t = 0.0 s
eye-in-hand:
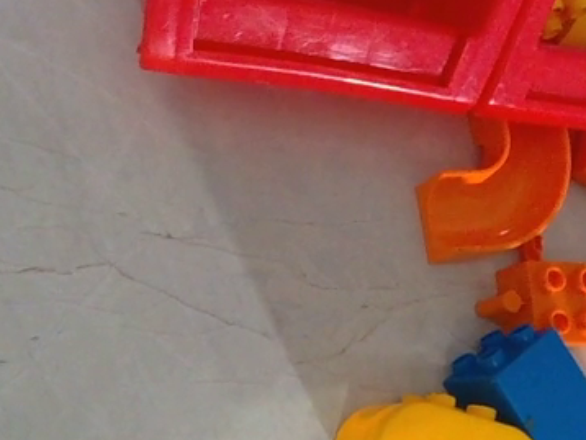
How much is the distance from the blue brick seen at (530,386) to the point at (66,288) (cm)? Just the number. 15.5
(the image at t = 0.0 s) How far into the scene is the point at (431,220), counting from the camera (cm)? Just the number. 24.8
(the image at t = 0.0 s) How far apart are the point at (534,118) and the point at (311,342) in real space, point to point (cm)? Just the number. 12.0
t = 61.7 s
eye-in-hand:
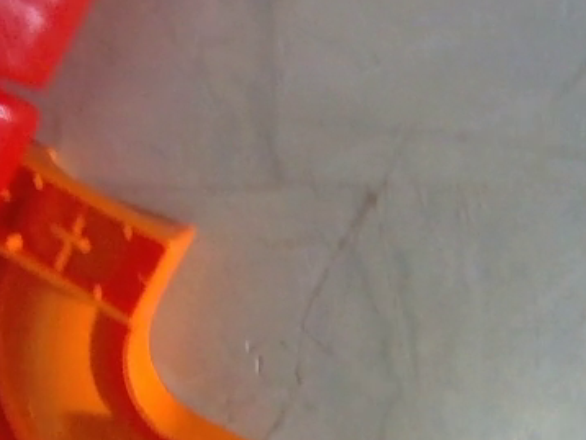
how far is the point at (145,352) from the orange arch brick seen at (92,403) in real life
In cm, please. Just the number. 1.4
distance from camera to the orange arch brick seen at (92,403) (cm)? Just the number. 10.9
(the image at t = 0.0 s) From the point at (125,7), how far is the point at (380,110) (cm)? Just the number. 10.4
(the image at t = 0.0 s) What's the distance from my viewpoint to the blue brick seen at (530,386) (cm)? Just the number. 21.3
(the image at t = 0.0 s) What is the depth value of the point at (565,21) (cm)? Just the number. 29.1
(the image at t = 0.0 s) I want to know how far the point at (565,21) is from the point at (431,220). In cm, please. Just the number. 11.5
